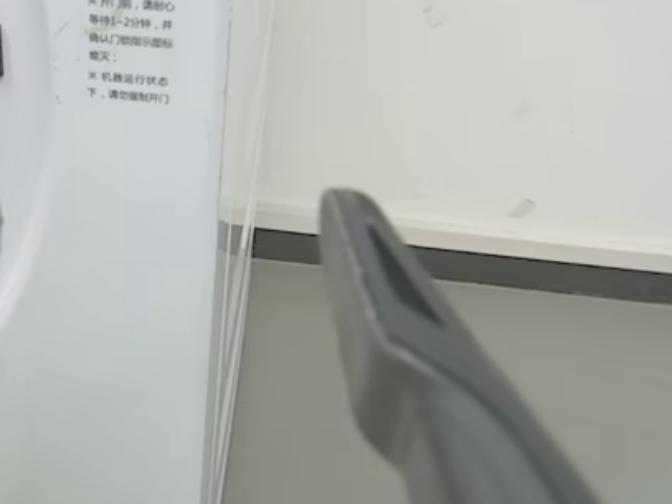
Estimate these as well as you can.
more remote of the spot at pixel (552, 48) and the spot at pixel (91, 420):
spot at pixel (552, 48)
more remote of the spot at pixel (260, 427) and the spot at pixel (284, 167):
spot at pixel (284, 167)
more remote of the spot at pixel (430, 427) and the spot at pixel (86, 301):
spot at pixel (86, 301)
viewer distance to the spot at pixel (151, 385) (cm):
35.0
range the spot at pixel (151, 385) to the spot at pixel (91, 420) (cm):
3.7
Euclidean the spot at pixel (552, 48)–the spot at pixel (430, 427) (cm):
84.8
